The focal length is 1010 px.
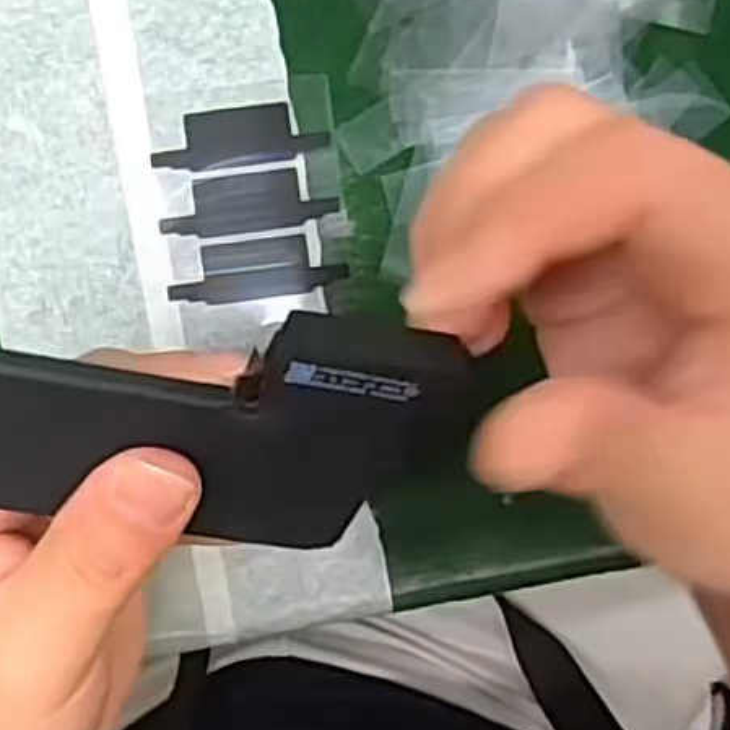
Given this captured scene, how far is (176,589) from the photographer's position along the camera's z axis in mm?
270

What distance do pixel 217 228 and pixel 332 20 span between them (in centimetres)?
6.8

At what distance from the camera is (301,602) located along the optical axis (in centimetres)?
27.8

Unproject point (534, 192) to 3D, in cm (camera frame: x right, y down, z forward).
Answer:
(2.6, -2.7, 16.6)

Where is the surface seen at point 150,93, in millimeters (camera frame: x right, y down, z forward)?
(-60, -76, 273)

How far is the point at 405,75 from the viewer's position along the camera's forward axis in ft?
0.941

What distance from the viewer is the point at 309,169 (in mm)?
282

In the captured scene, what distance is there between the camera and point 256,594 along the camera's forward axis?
0.903ft

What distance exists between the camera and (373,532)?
282 millimetres

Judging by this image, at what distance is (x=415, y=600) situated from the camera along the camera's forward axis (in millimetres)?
283

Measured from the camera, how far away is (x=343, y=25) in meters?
0.285

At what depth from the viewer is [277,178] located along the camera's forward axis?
11.02 inches

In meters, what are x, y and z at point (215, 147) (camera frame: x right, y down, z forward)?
(-0.042, -0.061, 0.276)

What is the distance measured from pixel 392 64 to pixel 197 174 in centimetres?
6.3
